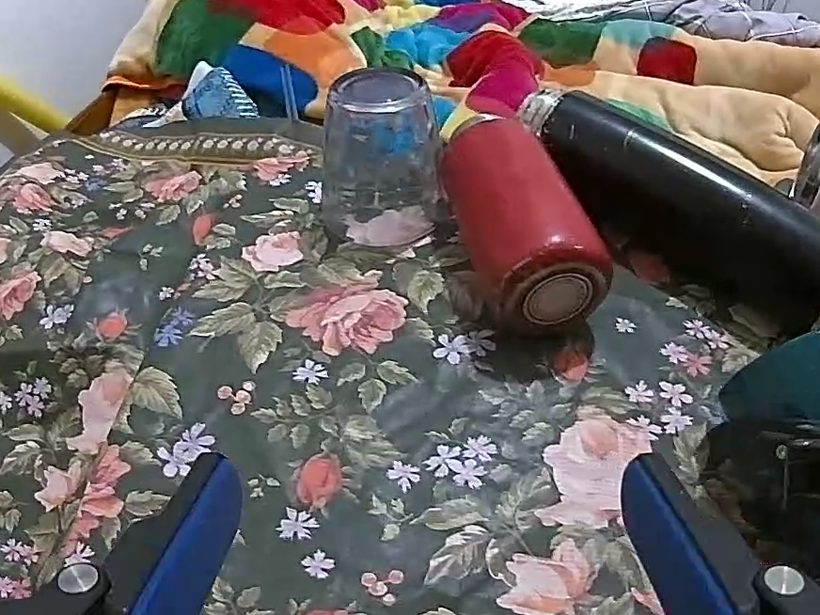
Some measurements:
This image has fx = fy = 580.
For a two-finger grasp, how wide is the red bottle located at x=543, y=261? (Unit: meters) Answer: around 0.057 meters
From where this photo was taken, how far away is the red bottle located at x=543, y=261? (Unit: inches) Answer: around 9.3 inches
